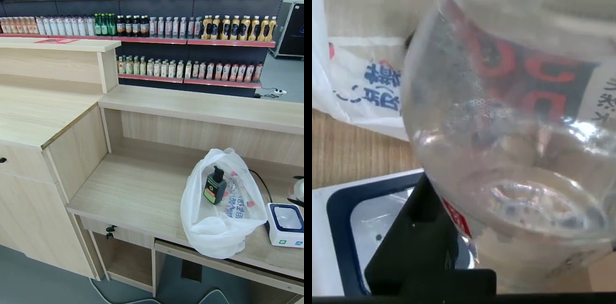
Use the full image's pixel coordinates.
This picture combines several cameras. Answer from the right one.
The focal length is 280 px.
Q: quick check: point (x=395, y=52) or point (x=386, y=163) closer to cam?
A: point (x=386, y=163)
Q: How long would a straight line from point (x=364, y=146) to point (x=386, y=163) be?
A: 0.026 m
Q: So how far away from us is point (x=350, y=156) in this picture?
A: 0.269 m
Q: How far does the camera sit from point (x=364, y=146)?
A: 0.277 m
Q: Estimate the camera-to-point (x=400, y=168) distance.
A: 0.294 m
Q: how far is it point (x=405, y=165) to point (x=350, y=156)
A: 0.052 m
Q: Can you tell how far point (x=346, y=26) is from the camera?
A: 0.311 m
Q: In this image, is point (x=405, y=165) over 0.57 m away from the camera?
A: no
